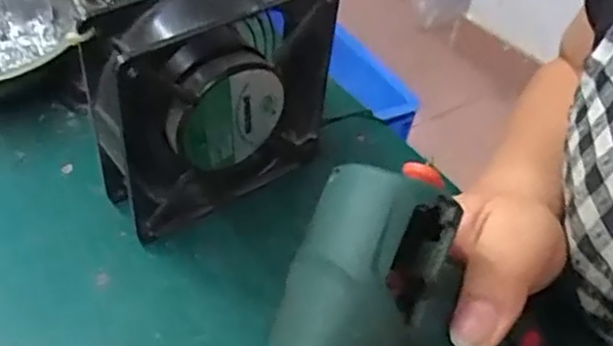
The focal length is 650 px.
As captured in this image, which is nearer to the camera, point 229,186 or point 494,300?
point 494,300

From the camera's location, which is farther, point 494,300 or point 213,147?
point 213,147

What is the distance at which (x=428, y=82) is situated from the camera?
186.0cm

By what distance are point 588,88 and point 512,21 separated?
146.4 centimetres

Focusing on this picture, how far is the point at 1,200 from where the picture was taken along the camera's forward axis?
35.2 cm

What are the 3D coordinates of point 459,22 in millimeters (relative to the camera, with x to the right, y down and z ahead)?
(439, -437, 1961)

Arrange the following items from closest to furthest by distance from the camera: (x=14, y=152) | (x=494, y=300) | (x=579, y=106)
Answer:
(x=494, y=300), (x=579, y=106), (x=14, y=152)

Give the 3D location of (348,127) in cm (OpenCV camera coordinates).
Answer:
(2.5, -2.8, 40.8)

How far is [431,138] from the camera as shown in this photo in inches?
73.46

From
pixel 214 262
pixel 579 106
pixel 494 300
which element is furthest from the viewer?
pixel 214 262

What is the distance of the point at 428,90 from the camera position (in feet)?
6.119

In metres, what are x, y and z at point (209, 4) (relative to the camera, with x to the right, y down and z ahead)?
(-0.044, -0.076, 0.292)

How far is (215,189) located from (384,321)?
0.190 m

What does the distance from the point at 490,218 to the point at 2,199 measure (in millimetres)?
260

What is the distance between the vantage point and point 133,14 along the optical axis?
0.281 m

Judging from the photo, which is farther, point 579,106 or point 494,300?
point 579,106

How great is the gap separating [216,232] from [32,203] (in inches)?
4.24

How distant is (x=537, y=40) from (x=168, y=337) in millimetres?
1474

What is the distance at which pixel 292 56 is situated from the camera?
1.056ft

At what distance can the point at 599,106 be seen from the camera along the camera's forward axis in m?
0.274

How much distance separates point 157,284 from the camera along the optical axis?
1.041 ft

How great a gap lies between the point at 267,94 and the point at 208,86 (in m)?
0.039

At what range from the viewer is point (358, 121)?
0.414 meters
